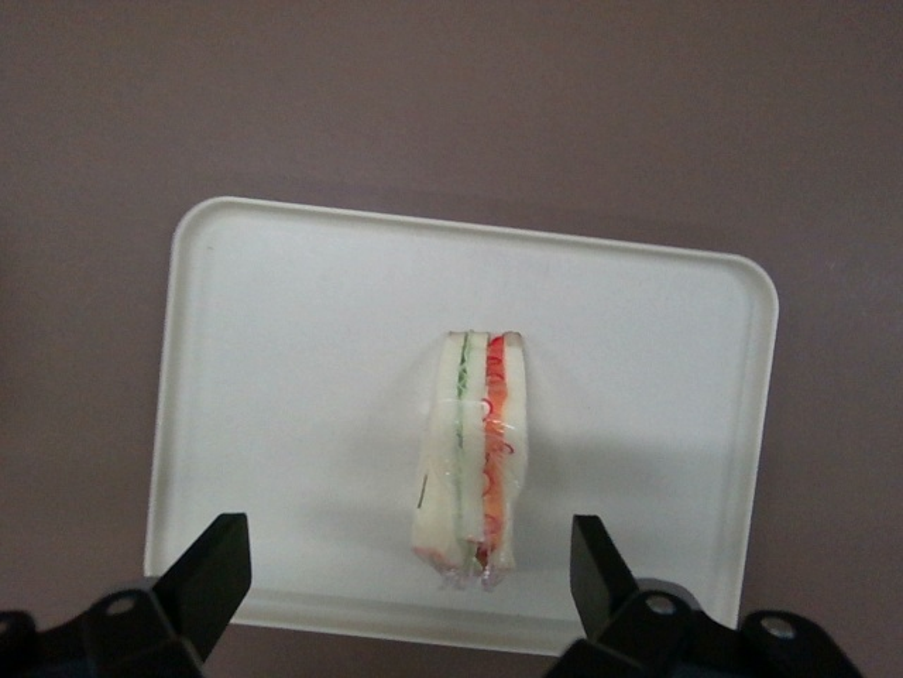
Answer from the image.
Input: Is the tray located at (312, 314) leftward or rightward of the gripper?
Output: left
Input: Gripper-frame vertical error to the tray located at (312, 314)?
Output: up 1.7 inches
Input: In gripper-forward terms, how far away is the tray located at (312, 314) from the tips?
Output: 7.2 inches
